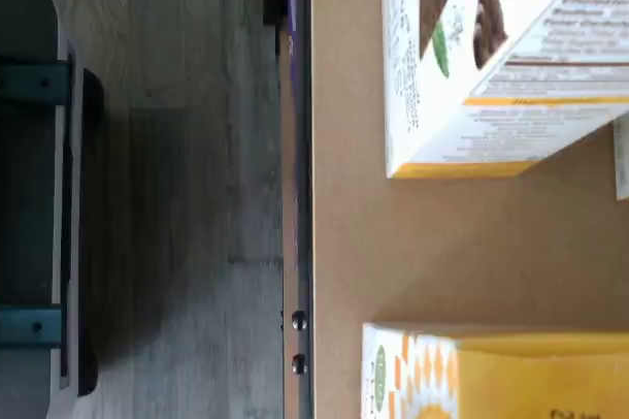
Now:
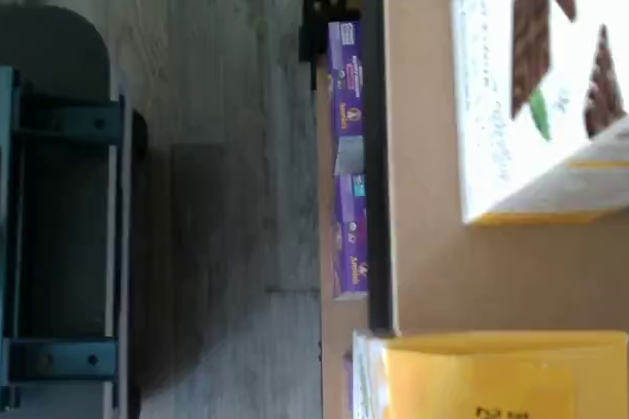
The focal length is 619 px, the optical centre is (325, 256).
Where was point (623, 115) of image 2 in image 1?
[505, 38]
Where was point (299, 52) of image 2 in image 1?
[263, 14]
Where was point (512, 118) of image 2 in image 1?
[420, 56]
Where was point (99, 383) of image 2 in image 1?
[47, 350]
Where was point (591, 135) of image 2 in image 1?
[479, 67]
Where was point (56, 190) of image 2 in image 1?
[0, 151]
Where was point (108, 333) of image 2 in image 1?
[56, 300]
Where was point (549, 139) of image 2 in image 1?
[447, 76]
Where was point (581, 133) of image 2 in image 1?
[472, 65]
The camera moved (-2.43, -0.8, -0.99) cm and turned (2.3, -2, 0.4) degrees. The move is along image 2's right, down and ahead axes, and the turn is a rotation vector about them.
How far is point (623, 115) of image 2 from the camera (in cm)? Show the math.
Match in image 1: (505, 38)
Lens distortion: small
Corrected for the turn = (505, 38) rotated by (-2.3, 2, -0.4) degrees = (525, 62)
Shift in x = 525 - 623 = -98 px
Pixels from centre = 525 - 325 = 200 px
Depth = (focal length * move right - pixels from centre * move ahead) / shift = (619 * (-2.43) - 200 * (-0.99)) / (-98) = (-1504.17 - (-198)) / (-98) = -1306.17 / (-98) = 13.3 cm
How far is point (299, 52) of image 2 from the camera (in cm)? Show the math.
Match in image 1: (263, 14)
Lens distortion: small
Corrected for the turn = (263, 14) rotated by (-2.3, 2, -0.4) degrees = (284, 43)
Shift in x = 284 - 299 = -15 px
Pixels from centre = 284 - 325 = -41 px
Depth = (focal length * move right - pixels from centre * move ahead) / shift = (619 * (-2.43) - (-41) * (-0.99)) / (-15) = (-1504.17 - 40.59) / (-15) = -1544.76 / (-15) = 103.0 cm
